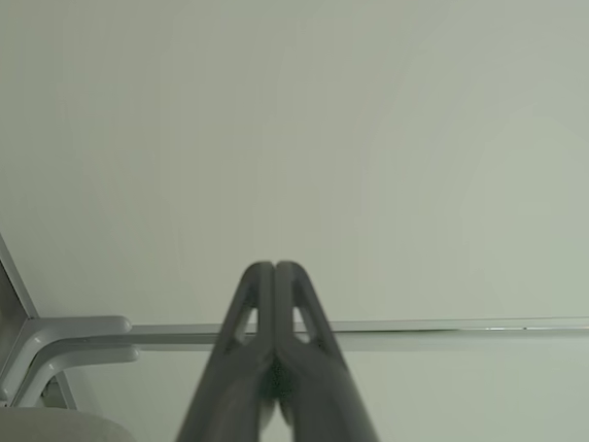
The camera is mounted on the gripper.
**Question:** Can you measure pixel (587, 224) to pixel (229, 185)? Measure in cm. No need to be exact. Format: JSON
**Answer:** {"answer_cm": 53}

**Question:** please estimate depth for pixel (229, 185)
Measure in cm. No need to be exact. Format: JSON
**Answer:** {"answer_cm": 71}

**Question:** Estimate how far from the lens pixel (166, 10) is. Measure in cm. No need to be exact. Format: JSON
**Answer:** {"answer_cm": 58}

**Question:** How much greater is the camera distance to pixel (587, 224) than to pixel (169, 0)? Measure in cm. No need to be exact. Format: JSON
**Answer:** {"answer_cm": 17}

**Question:** Give the depth of pixel (527, 65) relative to the camera. Measure in cm. No need to be exact. Format: JSON
**Answer:** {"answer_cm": 62}

**Question:** What distance is there between pixel (21, 99) and pixel (169, 0)? Measure in cm. No need to be exact. Format: JSON
**Answer:** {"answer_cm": 24}

**Question:** How far would I have to move to get from pixel (166, 10) to pixel (527, 65) in a straight line? Measure in cm. No need to be exact. Format: JSON
**Answer:** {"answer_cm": 44}

**Question:** Estimate how far from the lens pixel (21, 99) is. Measure in cm. No need to be exact. Format: JSON
**Answer:** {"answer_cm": 64}

